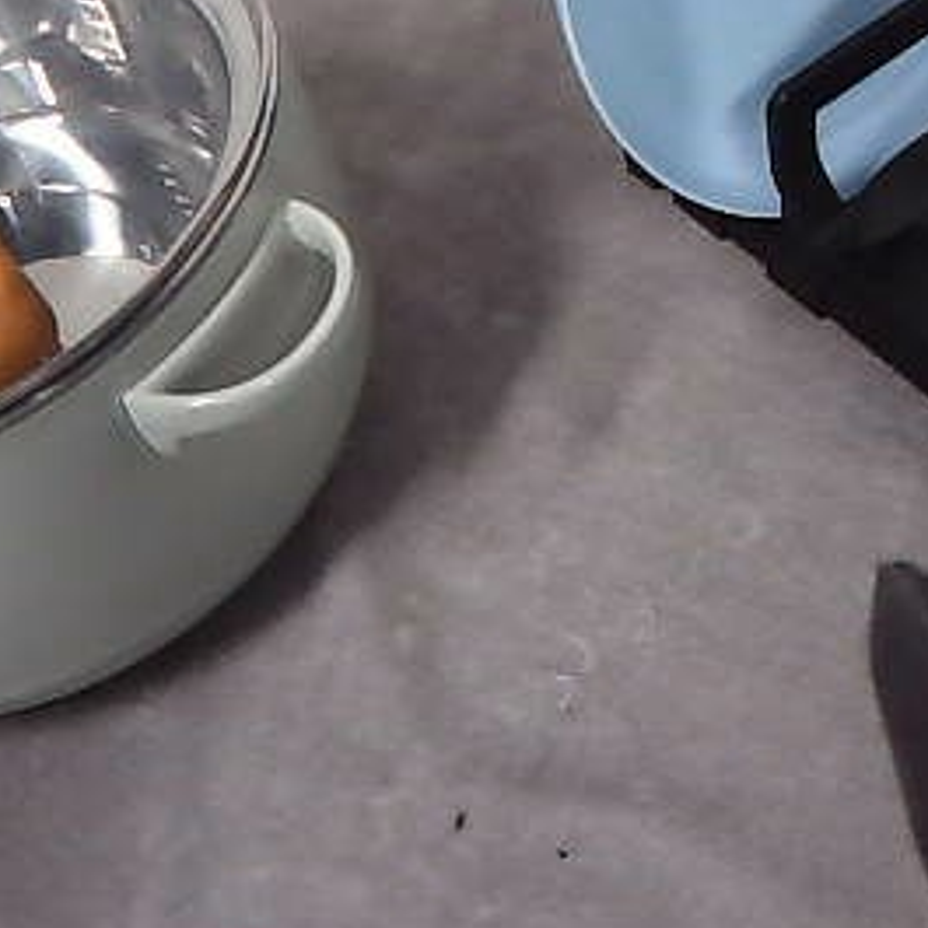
**Compute the depth of the handle near 173,418 in camera coordinates.**
383 millimeters

**Please estimate the real-world length of the handle near 173,418, taking its longest visible dimension.**
72 millimeters

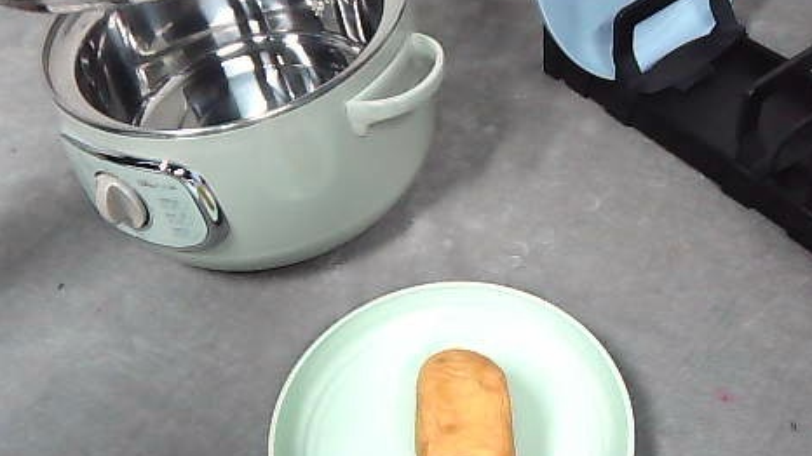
**Compute the depth of the matte oval potato near 462,430 in camera coordinates.**
394 millimeters

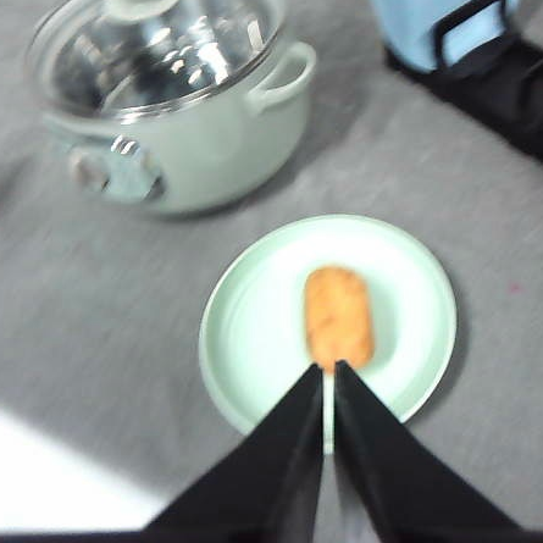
**Compute the depth of the smooth round green plate near 255,356 in camera coordinates.**
440 millimeters

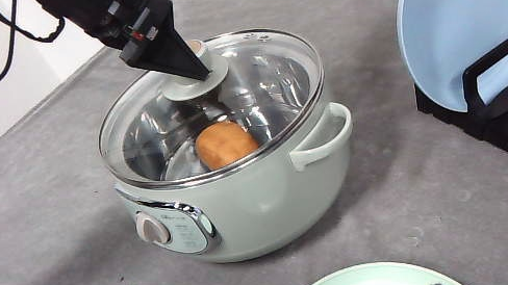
**Compute the depth of the handle near 301,156 in camera coordinates.**
409 millimeters

